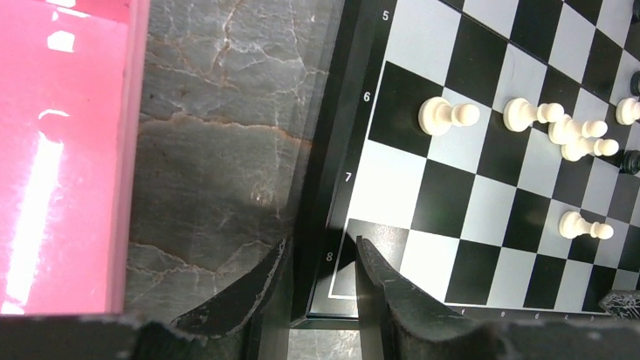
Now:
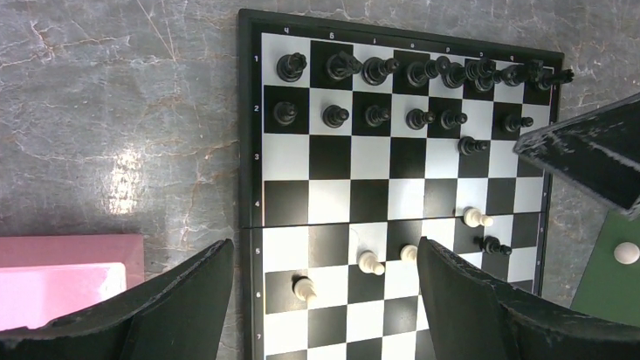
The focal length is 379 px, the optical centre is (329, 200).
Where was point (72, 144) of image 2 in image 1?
out of view
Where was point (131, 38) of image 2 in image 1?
out of view
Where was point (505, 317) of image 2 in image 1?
on the gripper
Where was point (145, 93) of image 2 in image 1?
out of view
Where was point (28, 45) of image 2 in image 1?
out of view
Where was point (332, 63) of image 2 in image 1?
out of view
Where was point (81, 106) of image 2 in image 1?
out of view
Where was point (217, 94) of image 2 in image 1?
out of view
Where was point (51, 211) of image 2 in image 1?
out of view
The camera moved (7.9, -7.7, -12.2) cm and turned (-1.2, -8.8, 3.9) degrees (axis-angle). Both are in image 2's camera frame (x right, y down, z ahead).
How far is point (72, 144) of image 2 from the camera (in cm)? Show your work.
In image 1: out of view, so can't triangulate
Depth ≈ 23.0 cm
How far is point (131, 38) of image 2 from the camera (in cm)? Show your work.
In image 1: out of view, so can't triangulate
Depth ≈ 23.3 cm
